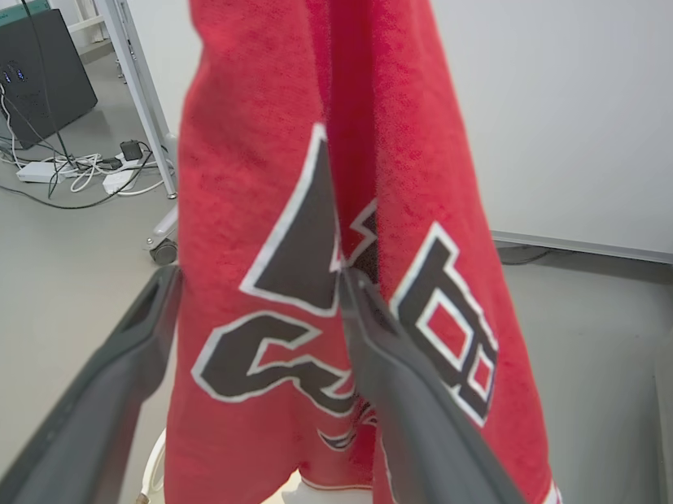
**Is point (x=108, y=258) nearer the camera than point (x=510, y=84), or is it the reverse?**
Point (x=510, y=84)

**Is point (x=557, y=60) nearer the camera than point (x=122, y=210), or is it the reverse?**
Point (x=557, y=60)

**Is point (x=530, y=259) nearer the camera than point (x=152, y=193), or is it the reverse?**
Point (x=530, y=259)

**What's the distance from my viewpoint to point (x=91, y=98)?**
70.9 inches

